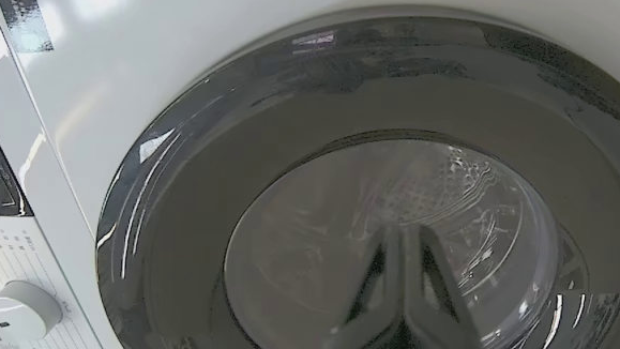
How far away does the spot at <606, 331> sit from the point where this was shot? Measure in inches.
The camera is 18.4 in from the spot at <606, 331>.
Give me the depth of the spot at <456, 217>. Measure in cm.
48.7 cm.
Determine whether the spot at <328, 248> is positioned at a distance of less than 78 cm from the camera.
yes
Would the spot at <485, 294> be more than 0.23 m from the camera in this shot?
yes
